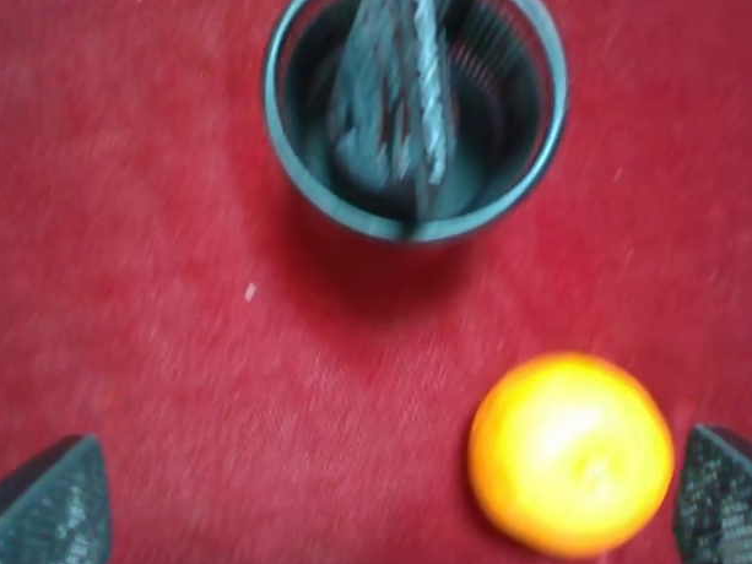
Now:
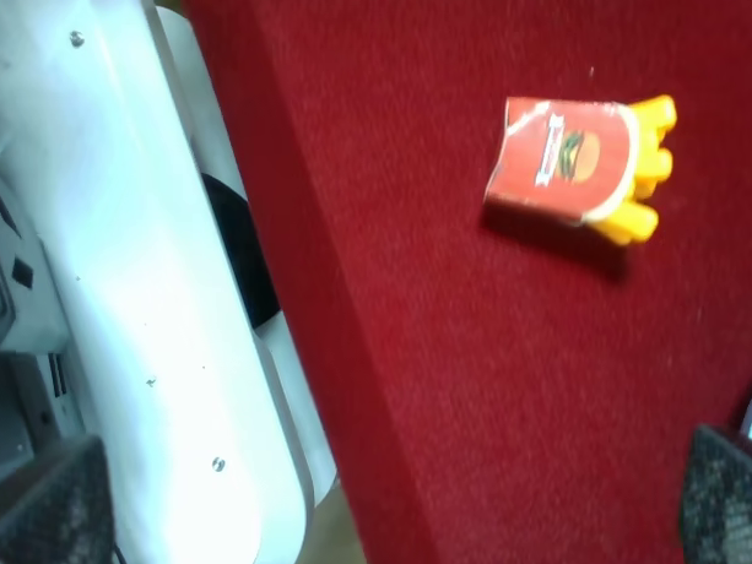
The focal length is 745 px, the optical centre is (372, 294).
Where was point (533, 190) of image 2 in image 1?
out of view
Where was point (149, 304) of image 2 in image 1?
out of view
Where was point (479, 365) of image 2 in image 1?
out of view
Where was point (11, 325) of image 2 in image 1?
out of view
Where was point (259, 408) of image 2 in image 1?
out of view
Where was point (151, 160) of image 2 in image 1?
out of view
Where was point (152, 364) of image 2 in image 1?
out of view
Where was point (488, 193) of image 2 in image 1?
out of view
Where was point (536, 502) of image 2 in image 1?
out of view
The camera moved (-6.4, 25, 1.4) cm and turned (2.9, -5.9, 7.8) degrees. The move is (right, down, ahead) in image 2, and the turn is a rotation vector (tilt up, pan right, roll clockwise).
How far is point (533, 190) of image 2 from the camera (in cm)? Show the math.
In image 1: out of view, so can't triangulate
Estimated depth ≈ 27.7 cm
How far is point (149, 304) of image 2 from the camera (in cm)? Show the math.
In image 1: out of view, so can't triangulate
Estimated depth ≈ 46.7 cm
